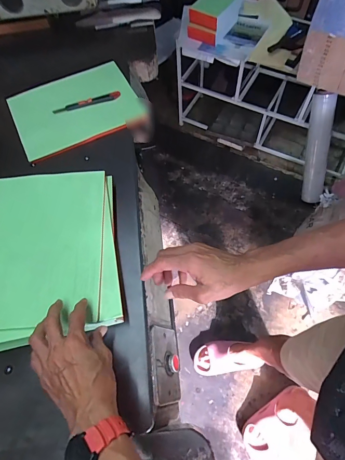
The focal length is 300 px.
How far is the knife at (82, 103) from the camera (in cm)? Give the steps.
Edge pixels: (53, 112), (120, 94)
Actual size across the line of sight ≈ 16.3 cm
Size in the image = √((120 - 53)² + (112 - 94)²) = 69 px
Depth = focal length · actual size / size in the image = 300 · 16.3 / 69 = 70.9 cm
